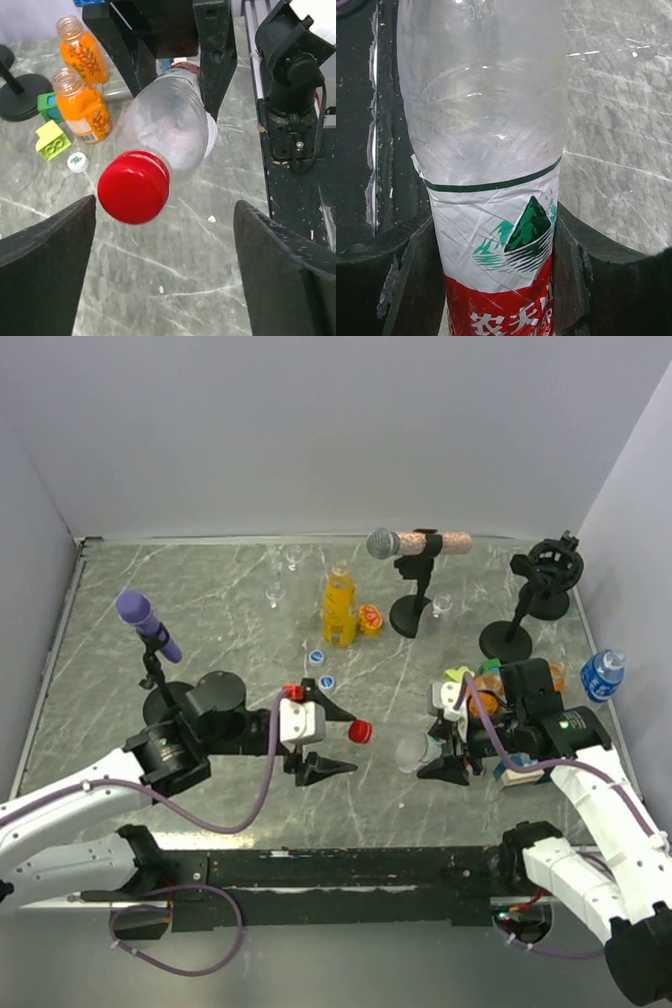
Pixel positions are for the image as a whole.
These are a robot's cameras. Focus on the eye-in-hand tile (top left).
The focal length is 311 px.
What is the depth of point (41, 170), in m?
0.481
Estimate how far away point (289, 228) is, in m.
0.378
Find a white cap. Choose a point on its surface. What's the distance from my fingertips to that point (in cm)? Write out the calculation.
Where the fingertips would meet: pixel (164, 207), depth ~ 14.9 cm
White cap: pixel (77, 162), depth ~ 46.5 cm
Ahead = object depth - fingertip depth = 46.5 - 14.9 = 31.6 cm
Right of the fingertips ~ -14.4 cm
Down from the fingertips ~ -2.8 cm
Distance = sqrt(ahead**2 + right**2 + down**2) = sqrt(31.6**2 + (-14.4)**2 + (-2.8)**2) = 34.8 cm
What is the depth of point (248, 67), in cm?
53.2
